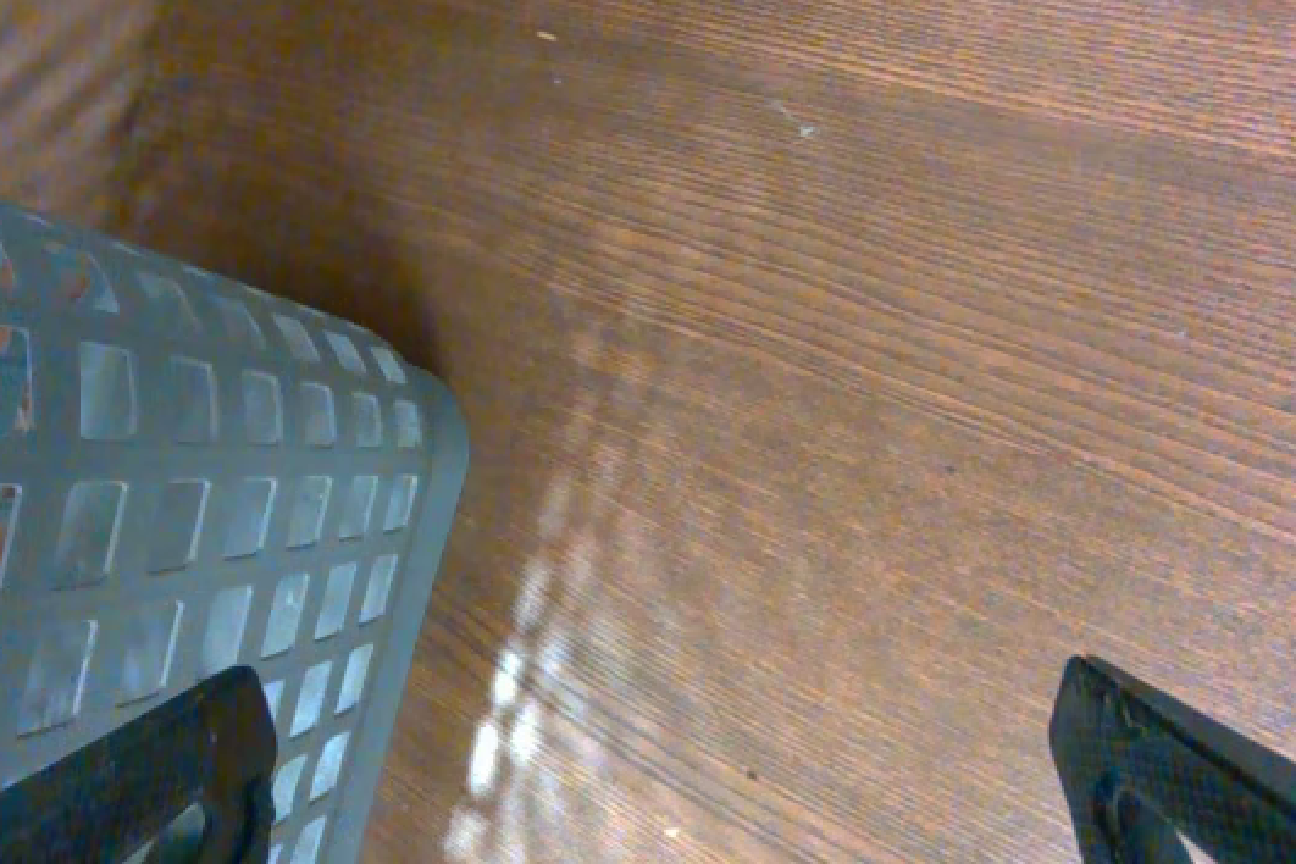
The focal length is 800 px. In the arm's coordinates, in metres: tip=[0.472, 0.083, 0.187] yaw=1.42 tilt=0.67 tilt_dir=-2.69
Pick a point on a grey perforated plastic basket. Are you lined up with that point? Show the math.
Grey perforated plastic basket: at (174, 450)
Going straight down, the gripper lands at: (896, 569)
Error right in the picture ~ -0.154 m
Error up in the picture ~ 0.034 m
Picture right, in the arm's axes = (cos(yaw), sin(yaw)) = (cos(1.42), sin(1.42)) = (0.150, 0.989)
Picture up, in the arm's axes = (-sin(yaw), cos(yaw)) = (-0.989, 0.150)
Move = error right * picture right + error up * picture up = -0.154 * (0.150, 0.989) + 0.034 * (-0.989, 0.150) = (-0.057, -0.147) m
Target = tip + move = (0.472, 0.083) + (-0.057, -0.147) = (0.415, -0.064) m
Distance to move = sqrt((-0.057)**2 + (-0.147)**2) = 0.158 m
Lined up (within 0.02 m)? 0.158 >= 0.02, so no
